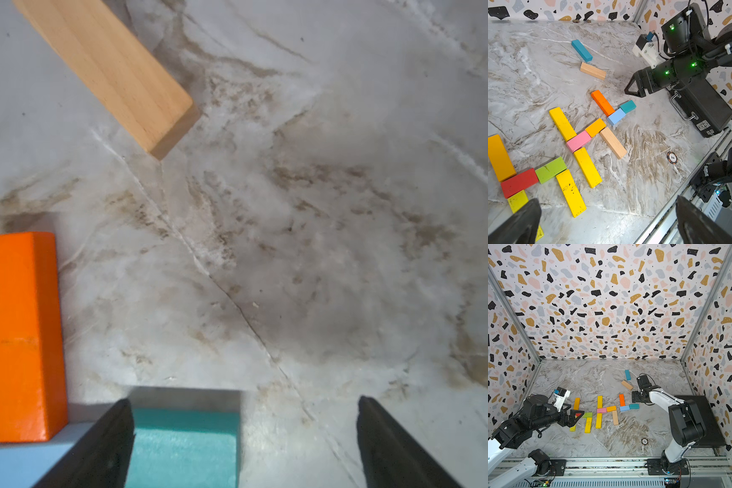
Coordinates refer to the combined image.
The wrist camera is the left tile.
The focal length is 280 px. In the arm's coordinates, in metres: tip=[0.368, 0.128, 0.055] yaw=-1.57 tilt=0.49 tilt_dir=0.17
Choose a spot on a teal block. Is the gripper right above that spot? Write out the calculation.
Teal block: at (186, 453)
Spot straight below the gripper: (256, 368)
Gap right in the image ≈ -0.030 m
Gap up in the image ≈ -0.031 m
Image right, in the arm's axes = (cos(yaw), sin(yaw)) = (cos(-1.57), sin(-1.57)) = (0.001, -1.000)
Image up, in the arm's axes = (-sin(yaw), cos(yaw)) = (1.000, 0.001)
Move = gap right × image right + gap up × image up = -0.030 × (0.001, -1.000) + (-0.031) × (1.000, 0.001) = (-0.031, 0.030) m
Goal = tip + move = (0.368, 0.128) + (-0.031, 0.030) = (0.337, 0.158) m
Length of the move = √((-0.031)² + 0.030²) = 0.043 m
Lined up (within 0.02 m)? 0.043 ≥ 0.02, so no
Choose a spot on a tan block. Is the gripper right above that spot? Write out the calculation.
Tan block: at (110, 66)
Spot straight below the gripper: (256, 368)
Gap right in the image ≈ -0.063 m
Gap up in the image ≈ 0.125 m
Image right, in the arm's axes = (cos(yaw), sin(yaw)) = (cos(-1.57), sin(-1.57)) = (0.001, -1.000)
Image up, in the arm's axes = (-sin(yaw), cos(yaw)) = (1.000, 0.001)
Move = gap right × image right + gap up × image up = -0.063 × (0.001, -1.000) + 0.125 × (1.000, 0.001) = (0.125, 0.063) m
Goal = tip + move = (0.368, 0.128) + (0.125, 0.063) = (0.493, 0.191) m
Length of the move = √(0.125² + 0.063²) = 0.140 m
Lined up (within 0.02 m)? 0.140 ≥ 0.02, so no
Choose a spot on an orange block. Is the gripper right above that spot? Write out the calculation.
Orange block: at (21, 339)
Spot straight below the gripper: (256, 368)
Gap right in the image ≈ -0.105 m
Gap up in the image ≈ 0.014 m
Image right, in the arm's axes = (cos(yaw), sin(yaw)) = (cos(-1.57), sin(-1.57)) = (0.001, -1.000)
Image up, in the arm's axes = (-sin(yaw), cos(yaw)) = (1.000, 0.001)
Move = gap right × image right + gap up × image up = -0.105 × (0.001, -1.000) + 0.014 × (1.000, 0.001) = (0.014, 0.105) m
Goal = tip + move = (0.368, 0.128) + (0.014, 0.105) = (0.382, 0.233) m
Length of the move = √(0.014² + 0.105²) = 0.106 m
Lined up (within 0.02 m)? 0.106 ≥ 0.02, so no
